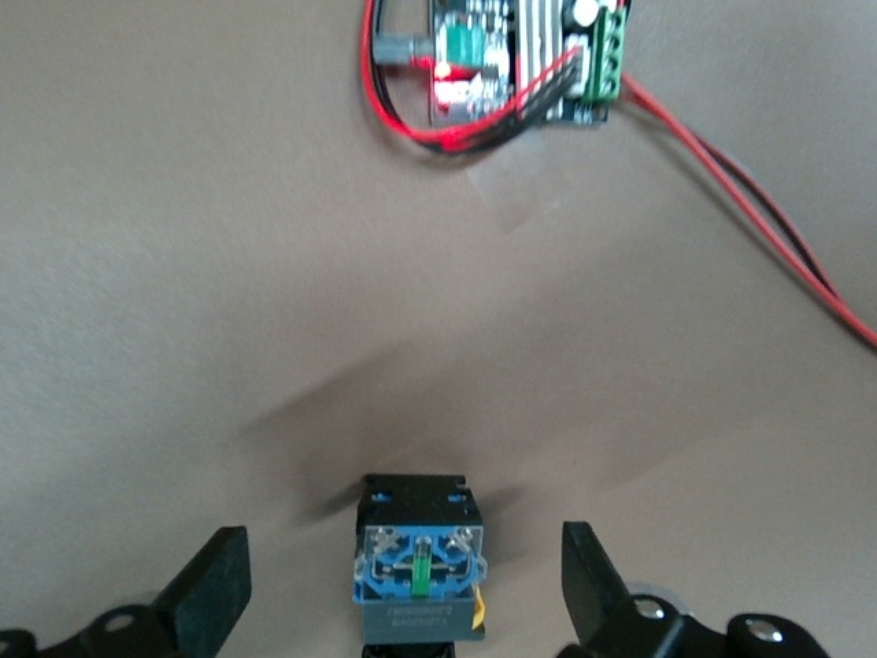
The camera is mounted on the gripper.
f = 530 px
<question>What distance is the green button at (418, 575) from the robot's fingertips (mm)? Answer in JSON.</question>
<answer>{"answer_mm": 18}</answer>
